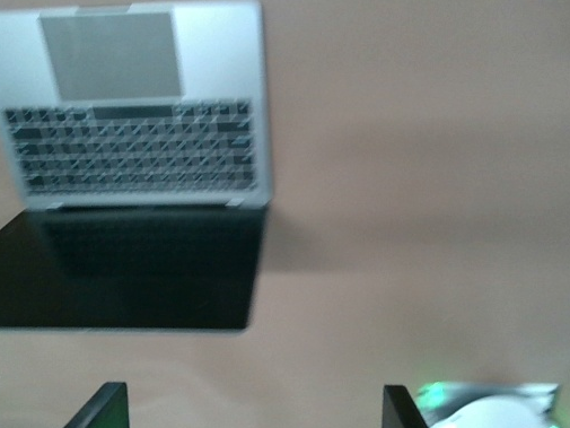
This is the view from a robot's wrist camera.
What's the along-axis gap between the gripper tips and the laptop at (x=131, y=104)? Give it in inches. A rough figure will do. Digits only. 13
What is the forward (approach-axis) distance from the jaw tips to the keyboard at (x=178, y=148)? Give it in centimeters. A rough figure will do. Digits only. 33
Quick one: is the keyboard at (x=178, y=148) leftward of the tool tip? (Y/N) Y
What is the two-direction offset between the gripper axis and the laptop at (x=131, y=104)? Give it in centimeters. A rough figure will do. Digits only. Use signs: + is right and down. [-15, -16]
